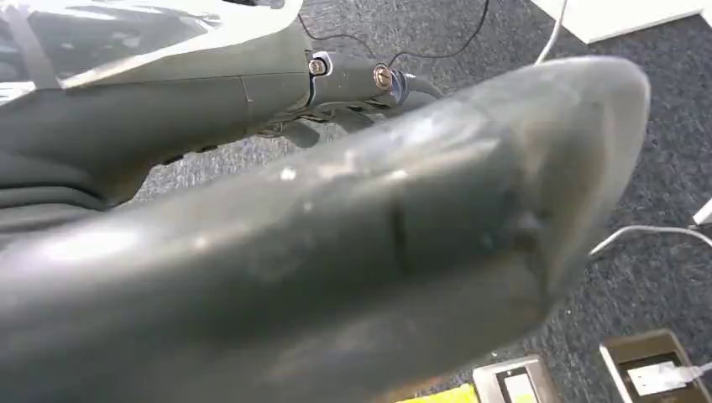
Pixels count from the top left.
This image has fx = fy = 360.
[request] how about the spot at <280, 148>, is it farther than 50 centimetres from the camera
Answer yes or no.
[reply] Yes
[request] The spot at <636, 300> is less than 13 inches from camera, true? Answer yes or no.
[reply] No
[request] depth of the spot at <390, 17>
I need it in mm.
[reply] 958 millimetres
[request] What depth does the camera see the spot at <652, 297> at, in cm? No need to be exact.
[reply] 57 centimetres
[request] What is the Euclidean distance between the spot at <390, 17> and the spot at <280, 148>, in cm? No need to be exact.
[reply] 48 centimetres
